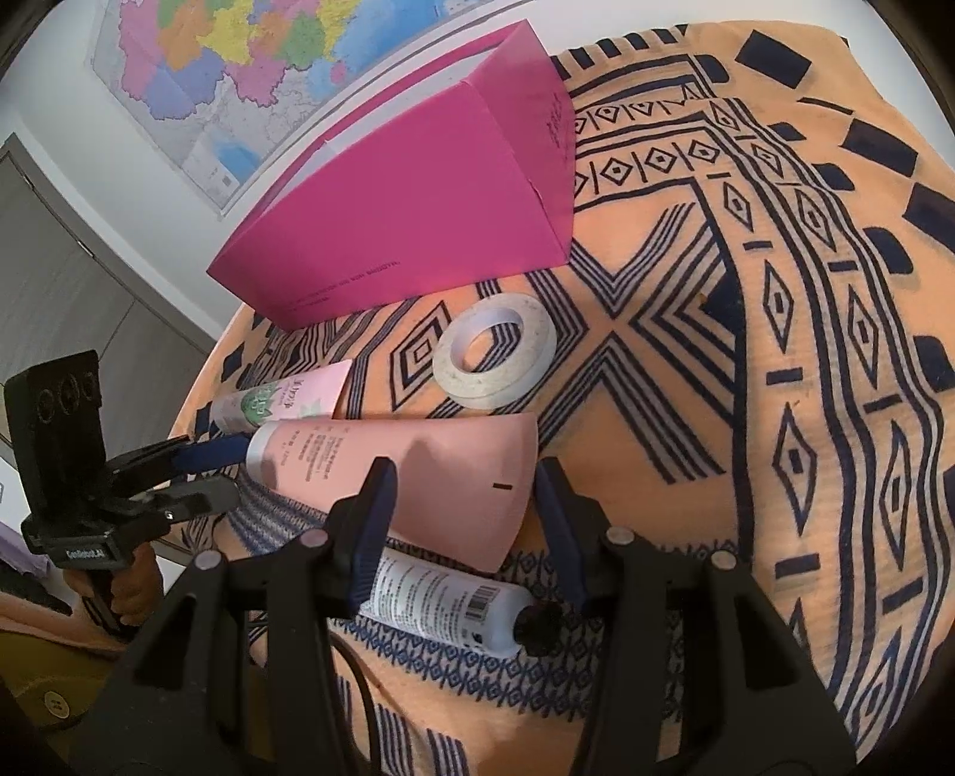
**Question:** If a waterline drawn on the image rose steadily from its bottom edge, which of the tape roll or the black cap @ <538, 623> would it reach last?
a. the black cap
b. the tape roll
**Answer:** b

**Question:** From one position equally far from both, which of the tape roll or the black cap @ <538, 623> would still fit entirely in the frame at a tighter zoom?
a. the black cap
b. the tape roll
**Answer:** a

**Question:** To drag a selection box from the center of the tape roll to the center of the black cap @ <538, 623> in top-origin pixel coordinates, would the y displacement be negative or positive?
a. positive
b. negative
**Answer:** a

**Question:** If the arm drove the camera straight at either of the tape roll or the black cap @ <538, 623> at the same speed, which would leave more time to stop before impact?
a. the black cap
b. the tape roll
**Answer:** b

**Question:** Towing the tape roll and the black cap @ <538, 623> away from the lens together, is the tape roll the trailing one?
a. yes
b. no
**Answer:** b

